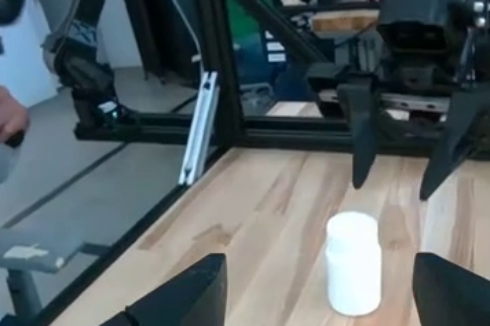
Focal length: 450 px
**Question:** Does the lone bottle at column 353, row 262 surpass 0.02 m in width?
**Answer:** Yep.

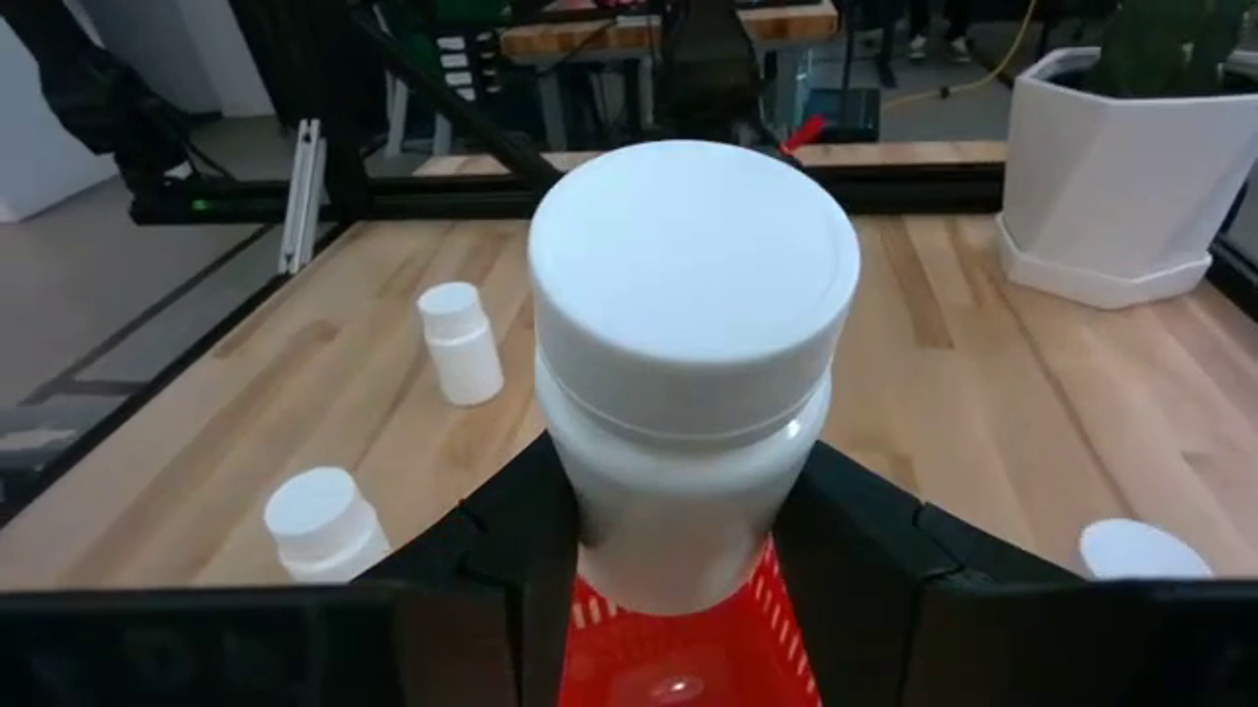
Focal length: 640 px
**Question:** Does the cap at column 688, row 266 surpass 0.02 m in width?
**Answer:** Yep.

